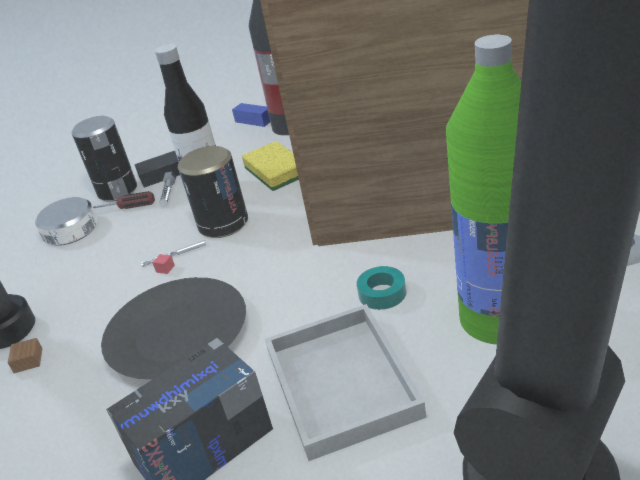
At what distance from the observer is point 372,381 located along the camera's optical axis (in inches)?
28.47

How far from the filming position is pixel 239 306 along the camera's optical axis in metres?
0.84

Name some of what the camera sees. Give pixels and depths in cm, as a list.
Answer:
- block (251,114): 125.4 cm
- sponge (272,165): 108.4 cm

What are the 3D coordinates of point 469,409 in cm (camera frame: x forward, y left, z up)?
(50.0, -10.6, -12.0)

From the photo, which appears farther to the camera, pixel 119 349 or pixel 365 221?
pixel 365 221

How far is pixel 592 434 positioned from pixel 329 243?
49.3cm

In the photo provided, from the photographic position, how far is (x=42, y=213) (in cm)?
106.1

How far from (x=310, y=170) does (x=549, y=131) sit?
0.53 metres

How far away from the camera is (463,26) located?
0.76m

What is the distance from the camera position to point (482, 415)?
1.625ft

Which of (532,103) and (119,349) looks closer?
(532,103)

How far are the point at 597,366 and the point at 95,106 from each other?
1.25 m

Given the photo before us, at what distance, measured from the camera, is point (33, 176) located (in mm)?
1249

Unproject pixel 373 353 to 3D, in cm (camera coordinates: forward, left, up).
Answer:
(75.5, -5.7, -12.1)

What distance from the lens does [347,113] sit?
0.82m

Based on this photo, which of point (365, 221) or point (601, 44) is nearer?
point (601, 44)

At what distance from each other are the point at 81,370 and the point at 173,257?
0.21 m

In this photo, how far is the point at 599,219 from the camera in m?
0.38
